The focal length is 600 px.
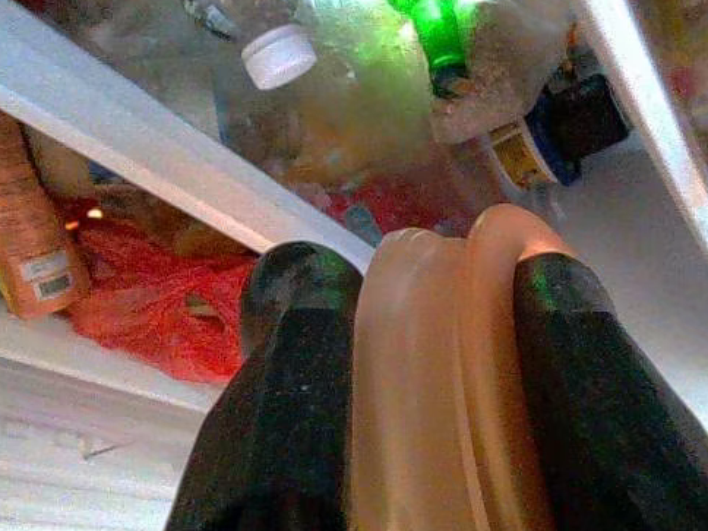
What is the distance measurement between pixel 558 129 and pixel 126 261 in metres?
0.418

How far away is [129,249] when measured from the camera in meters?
0.389

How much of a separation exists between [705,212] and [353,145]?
270 mm

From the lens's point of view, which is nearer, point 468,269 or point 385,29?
point 468,269

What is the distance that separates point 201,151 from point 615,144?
1.563ft

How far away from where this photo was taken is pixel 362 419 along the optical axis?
0.074m

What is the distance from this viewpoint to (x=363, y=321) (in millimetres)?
83

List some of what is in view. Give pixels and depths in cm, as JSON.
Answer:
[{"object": "tub", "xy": [441, 414], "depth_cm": 7.1}, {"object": "red bag", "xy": [148, 319], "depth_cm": 38.9}, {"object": "green bottle", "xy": [429, 5], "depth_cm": 48.3}]

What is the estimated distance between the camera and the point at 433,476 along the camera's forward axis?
68mm

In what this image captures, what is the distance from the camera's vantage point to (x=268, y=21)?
0.258 m

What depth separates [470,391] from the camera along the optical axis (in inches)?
2.78

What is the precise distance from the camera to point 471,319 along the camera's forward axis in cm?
7.7

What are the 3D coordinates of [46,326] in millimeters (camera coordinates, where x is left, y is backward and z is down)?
(188, -373, 37)

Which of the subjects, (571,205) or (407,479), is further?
(571,205)

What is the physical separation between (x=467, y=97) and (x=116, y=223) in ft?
0.939

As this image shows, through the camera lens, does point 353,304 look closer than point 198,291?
Yes

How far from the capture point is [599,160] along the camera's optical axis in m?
0.573

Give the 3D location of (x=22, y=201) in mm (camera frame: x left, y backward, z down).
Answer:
(176, -323, -34)
